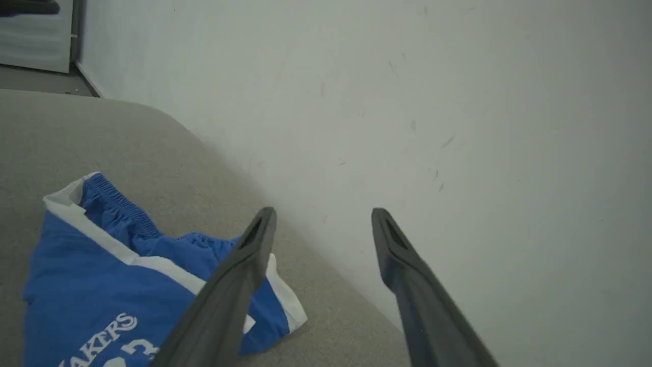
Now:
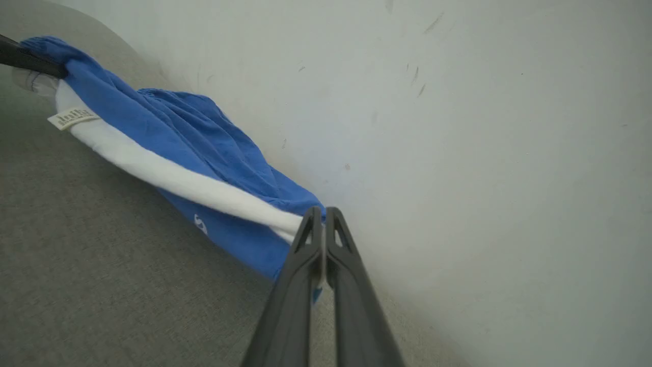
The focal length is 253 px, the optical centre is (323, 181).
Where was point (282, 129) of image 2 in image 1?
[324, 206]
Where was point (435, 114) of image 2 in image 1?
[454, 204]
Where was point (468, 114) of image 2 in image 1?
[480, 206]
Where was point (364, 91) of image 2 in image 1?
[395, 183]
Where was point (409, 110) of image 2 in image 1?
[433, 200]
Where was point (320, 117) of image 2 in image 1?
[357, 200]
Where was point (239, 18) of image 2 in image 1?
[292, 122]
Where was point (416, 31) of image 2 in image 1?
[435, 146]
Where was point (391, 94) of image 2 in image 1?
[418, 187]
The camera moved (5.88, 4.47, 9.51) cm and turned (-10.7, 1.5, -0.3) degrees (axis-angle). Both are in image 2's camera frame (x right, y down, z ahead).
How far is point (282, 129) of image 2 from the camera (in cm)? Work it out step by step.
Match in image 1: (324, 206)
Lens distortion: small
With the camera's turn undone = (324, 206) rotated by (10.7, -1.5, 0.3) degrees = (317, 159)
Disparity in x = 317 − 282 = 35 px
Pixels from centre = 317 − 323 = -6 px
Depth = (focal length × move right − pixels from centre × move ahead) / disparity = (253 × 5.88 − (-6) × 9.51) / 35 = (1487.64 − (-57.06)) / 35 = 1544.7 / 35 = 44.1 cm
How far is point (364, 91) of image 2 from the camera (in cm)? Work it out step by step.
Match in image 1: (395, 183)
Lens distortion: small
With the camera's turn undone = (395, 183) rotated by (10.7, -1.5, 0.3) degrees = (389, 136)
Disparity in y = 136 − 91 = 45 px
Pixels from centre = 136 − 181 = -45 px
Depth = (focal length × move down − pixels from centre × move ahead) / disparity = (253 × 4.47 − (-45) × 9.51) / 45 = (1130.91 − (-427.95)) / 45 = 1558.86 / 45 = 34.6 cm
